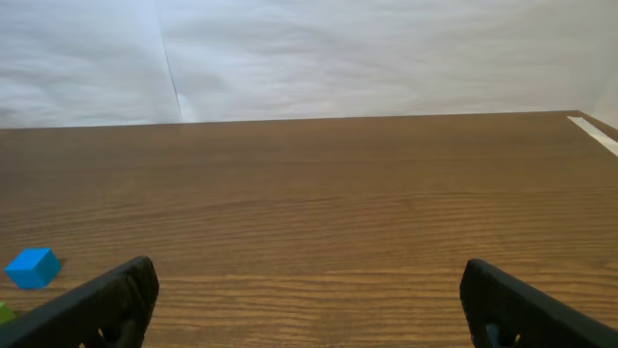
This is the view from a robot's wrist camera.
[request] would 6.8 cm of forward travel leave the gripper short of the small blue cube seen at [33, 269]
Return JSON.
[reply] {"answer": true}
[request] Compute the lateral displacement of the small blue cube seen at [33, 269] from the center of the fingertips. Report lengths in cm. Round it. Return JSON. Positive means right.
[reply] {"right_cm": -26}
